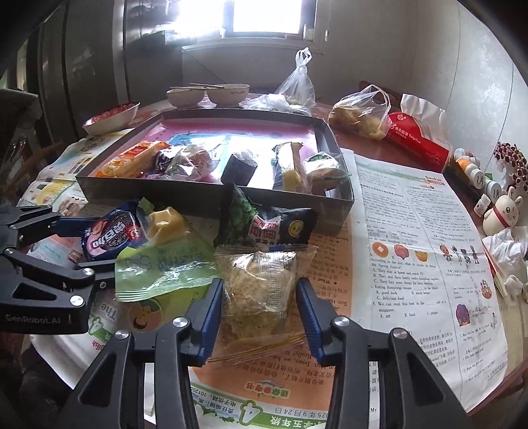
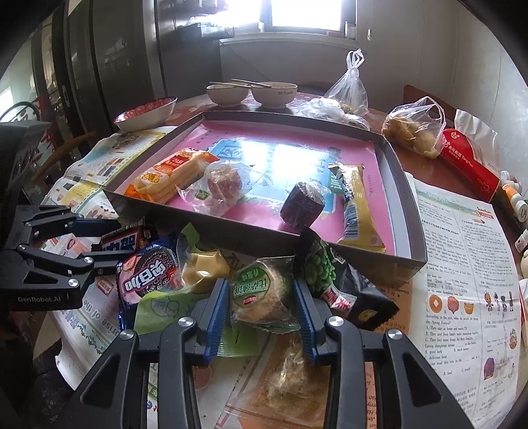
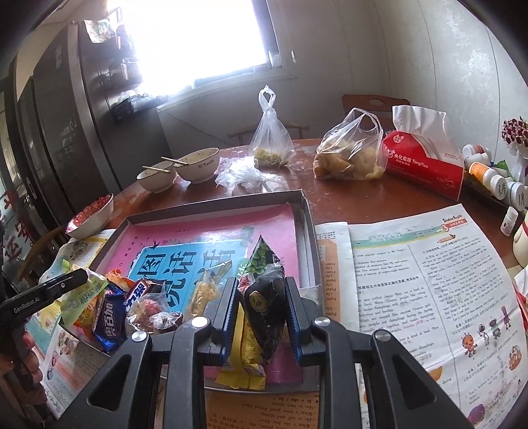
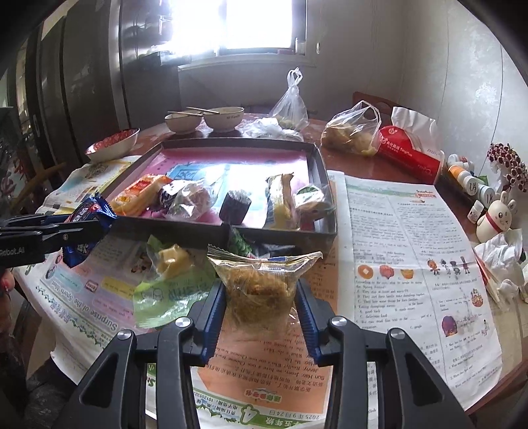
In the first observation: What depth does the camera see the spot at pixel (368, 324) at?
Approximately 119 mm.
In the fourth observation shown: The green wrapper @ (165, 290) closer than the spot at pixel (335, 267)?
Yes.
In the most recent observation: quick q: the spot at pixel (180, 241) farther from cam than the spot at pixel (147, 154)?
No.
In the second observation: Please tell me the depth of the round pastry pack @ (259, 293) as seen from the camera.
Approximately 108 mm.
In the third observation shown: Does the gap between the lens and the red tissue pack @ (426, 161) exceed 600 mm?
No.
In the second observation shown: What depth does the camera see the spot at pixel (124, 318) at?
Approximately 109 mm.
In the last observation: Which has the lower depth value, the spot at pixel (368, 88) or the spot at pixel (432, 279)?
The spot at pixel (432, 279).
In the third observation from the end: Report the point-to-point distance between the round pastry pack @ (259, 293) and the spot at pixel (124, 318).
Approximately 98 mm.
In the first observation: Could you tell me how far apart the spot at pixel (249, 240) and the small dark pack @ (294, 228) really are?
Approximately 30 mm.
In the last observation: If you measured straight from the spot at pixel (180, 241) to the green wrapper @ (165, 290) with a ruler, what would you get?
Approximately 61 mm.
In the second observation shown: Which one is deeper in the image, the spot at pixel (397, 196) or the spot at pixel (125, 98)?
The spot at pixel (125, 98).
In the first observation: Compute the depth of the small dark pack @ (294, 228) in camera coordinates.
Approximately 122 mm.
